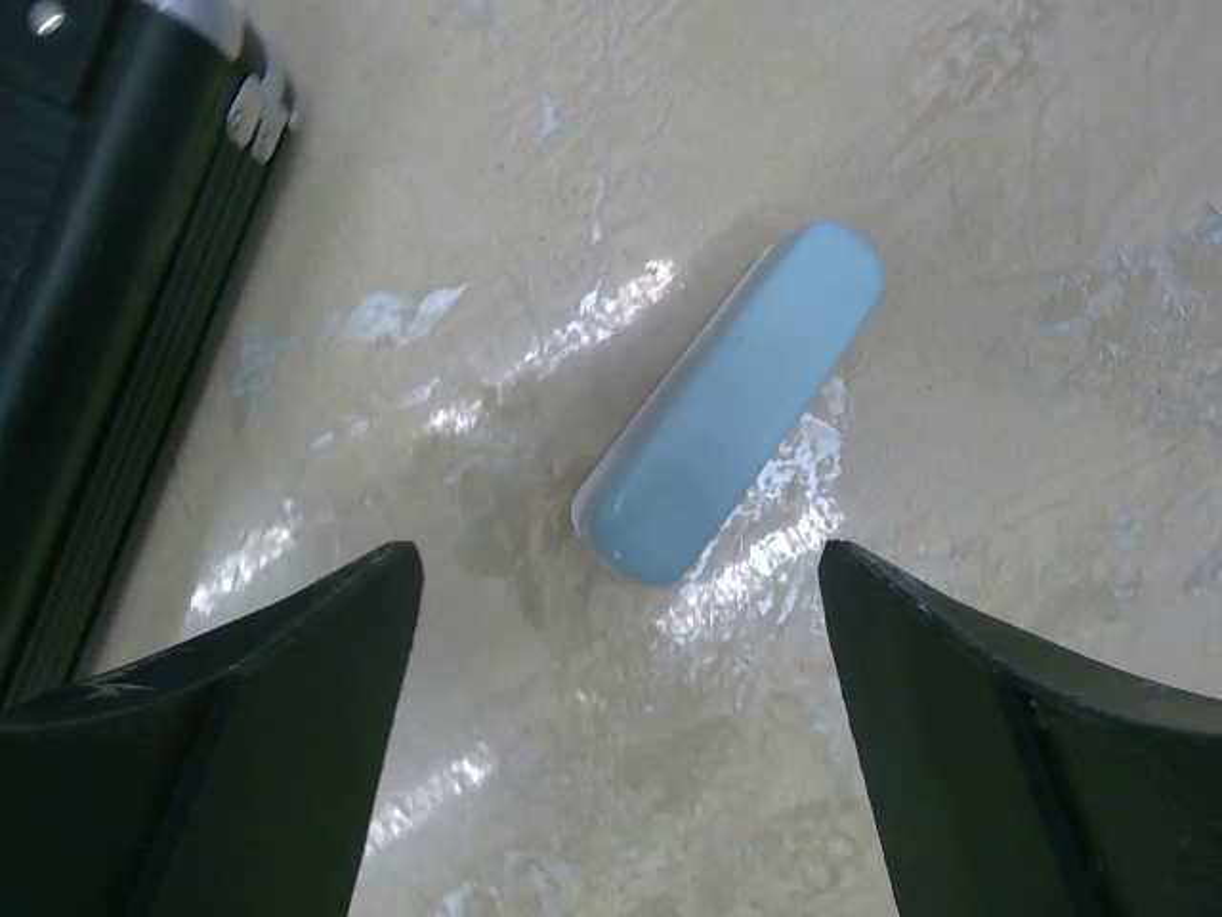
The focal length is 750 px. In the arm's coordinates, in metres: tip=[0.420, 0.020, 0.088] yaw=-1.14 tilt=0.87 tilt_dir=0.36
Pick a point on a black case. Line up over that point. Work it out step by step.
Black case: pixel (146, 109)
Where the gripper would land: (611, 546)
Error right in the picture ~ -0.092 m
Error up in the picture ~ 0.089 m
Picture right, in the arm's axes = (cos(yaw), sin(yaw)) = (cos(-1.14), sin(-1.14)) = (0.418, -0.909)
Picture up, in the arm's axes = (-sin(yaw), cos(yaw)) = (0.909, 0.418)
Move = error right * picture right + error up * picture up = -0.092 * (0.418, -0.909) + 0.089 * (0.909, 0.418) = (0.042, 0.121) m
New position = tip + move = (0.420, 0.020) + (0.042, 0.121) = (0.462, 0.141) m
Length of the move = sqrt(0.042**2 + 0.121**2) = 0.128 m
Already lined up (within 0.02 m)? 0.128 >= 0.02, so no
